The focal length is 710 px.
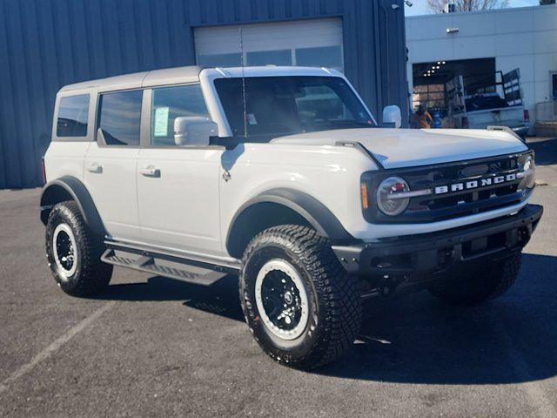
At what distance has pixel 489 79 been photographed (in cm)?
3666

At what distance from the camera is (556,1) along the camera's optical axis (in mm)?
48000

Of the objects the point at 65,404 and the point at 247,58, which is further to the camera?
the point at 247,58

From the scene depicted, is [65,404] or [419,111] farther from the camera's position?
[419,111]

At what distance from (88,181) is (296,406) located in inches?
126

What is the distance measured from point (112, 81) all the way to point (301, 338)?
315cm

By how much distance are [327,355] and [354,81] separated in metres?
12.7

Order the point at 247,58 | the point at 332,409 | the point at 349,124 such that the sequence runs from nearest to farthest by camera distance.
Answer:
1. the point at 332,409
2. the point at 349,124
3. the point at 247,58

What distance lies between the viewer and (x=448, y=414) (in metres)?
3.61

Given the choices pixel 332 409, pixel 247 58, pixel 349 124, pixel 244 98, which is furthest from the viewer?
pixel 247 58

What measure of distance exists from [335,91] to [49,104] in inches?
511

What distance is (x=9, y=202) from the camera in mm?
14492

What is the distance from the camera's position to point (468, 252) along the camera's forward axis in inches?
168

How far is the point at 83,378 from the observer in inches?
171

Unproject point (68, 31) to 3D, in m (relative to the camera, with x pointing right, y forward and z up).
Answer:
(-5.08, 17.08, 4.28)

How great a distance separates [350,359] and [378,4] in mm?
12882

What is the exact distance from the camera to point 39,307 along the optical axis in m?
6.01

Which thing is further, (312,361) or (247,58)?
(247,58)

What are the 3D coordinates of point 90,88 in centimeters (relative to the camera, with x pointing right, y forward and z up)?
(-171, 639, 109)

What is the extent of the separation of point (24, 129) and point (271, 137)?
545 inches

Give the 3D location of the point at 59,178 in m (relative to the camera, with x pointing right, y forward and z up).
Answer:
(-1.98, 6.38, 0.27)

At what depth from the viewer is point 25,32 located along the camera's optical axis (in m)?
17.2

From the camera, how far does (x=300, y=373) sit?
4293 mm
